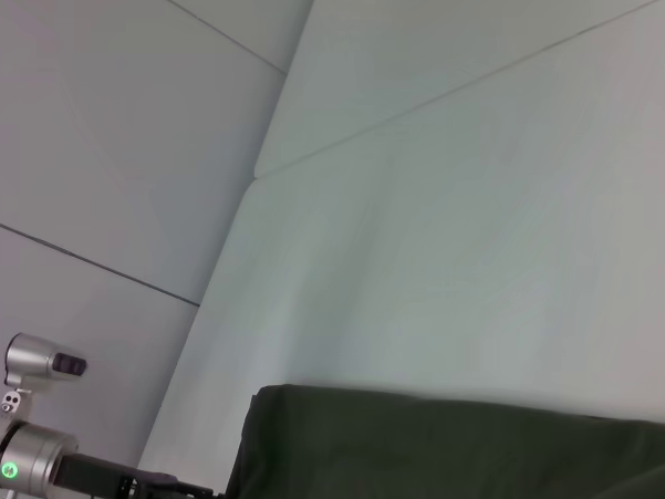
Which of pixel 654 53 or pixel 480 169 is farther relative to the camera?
pixel 480 169

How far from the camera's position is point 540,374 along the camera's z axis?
384mm

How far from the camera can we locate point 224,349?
817 millimetres

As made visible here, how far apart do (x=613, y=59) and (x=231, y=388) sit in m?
0.509

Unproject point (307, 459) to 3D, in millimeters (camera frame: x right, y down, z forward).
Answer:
(-20, 163, 523)

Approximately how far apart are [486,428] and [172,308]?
2.167ft

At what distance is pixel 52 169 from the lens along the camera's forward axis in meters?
0.899

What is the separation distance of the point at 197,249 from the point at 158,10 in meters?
0.352

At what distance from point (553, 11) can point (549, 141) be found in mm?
132

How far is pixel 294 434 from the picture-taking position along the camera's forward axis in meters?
0.547

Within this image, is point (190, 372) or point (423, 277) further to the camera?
point (190, 372)

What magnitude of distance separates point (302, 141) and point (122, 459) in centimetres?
49.2

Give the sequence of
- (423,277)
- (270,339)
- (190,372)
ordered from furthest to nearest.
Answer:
(190,372), (270,339), (423,277)

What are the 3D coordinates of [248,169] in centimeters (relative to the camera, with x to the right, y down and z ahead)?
(-13.0, -12.3, 104.1)

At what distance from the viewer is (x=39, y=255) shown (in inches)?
34.78

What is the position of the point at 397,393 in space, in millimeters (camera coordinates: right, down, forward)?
(47, 104, 486)

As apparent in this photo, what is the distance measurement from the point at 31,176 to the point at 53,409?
0.995 ft

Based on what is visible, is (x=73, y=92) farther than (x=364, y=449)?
Yes

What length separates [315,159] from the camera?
82.1cm

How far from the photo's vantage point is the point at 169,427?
0.862 m

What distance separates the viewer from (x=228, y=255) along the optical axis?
95.0 cm

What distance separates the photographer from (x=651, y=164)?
38.5 centimetres

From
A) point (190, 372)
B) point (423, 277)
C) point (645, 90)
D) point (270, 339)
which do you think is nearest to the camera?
point (645, 90)
